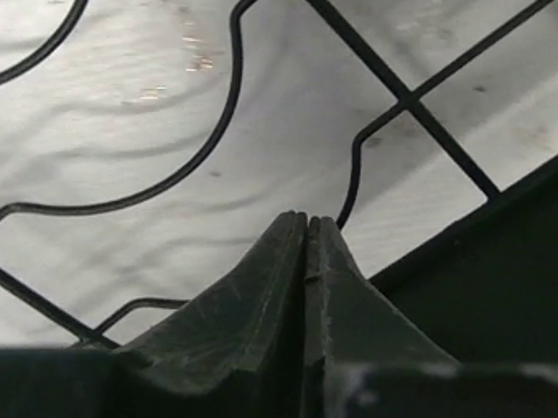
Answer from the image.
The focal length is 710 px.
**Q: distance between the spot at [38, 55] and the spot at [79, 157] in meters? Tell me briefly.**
They're about 0.026 m apart.

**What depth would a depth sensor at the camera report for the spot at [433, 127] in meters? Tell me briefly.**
Its depth is about 0.165 m.

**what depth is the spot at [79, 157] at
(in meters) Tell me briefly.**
0.168 m from the camera.

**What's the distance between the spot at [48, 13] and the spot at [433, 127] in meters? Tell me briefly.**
Roughly 0.088 m.

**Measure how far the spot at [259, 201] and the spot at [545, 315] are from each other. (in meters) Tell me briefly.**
0.079 m

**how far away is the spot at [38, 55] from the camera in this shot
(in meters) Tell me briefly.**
Estimated at 0.154 m.

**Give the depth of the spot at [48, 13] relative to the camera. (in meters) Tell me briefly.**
0.149 m from the camera.

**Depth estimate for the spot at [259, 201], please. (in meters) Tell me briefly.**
Its depth is about 0.176 m.

